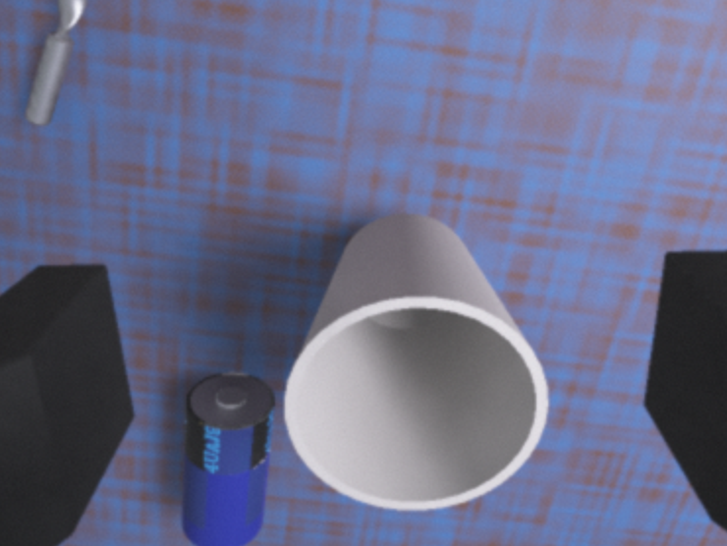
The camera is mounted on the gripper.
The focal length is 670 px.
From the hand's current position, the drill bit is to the left.
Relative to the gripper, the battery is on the left.
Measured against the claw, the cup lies right.
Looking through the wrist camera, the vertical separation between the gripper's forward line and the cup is 0.092 metres down.
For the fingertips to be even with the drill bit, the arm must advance 0.141 metres.
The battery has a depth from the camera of 0.243 metres.
